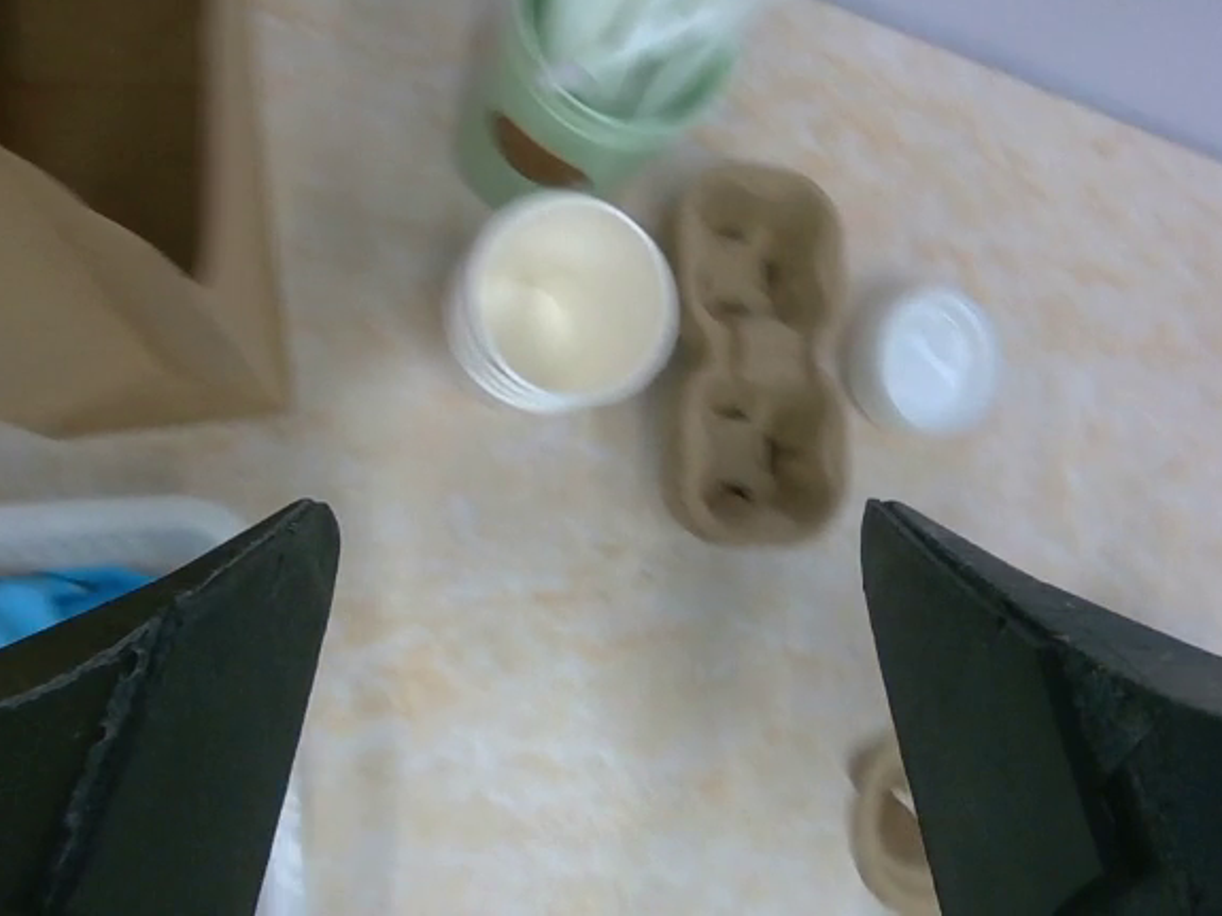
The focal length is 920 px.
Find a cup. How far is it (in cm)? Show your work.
Pixel: (534, 141)
Edge pixels: (495, 40), (651, 158)
Apparent span = sqrt((651 - 495)^2 + (158 - 40)^2) = 196 px
Real span ≈ 9.2 cm
Depth = focal length * real span / apparent span = 920 * 9.2 / 196 = 43.2 cm
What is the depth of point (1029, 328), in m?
0.671
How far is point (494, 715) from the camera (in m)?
0.516
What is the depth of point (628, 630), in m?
0.547
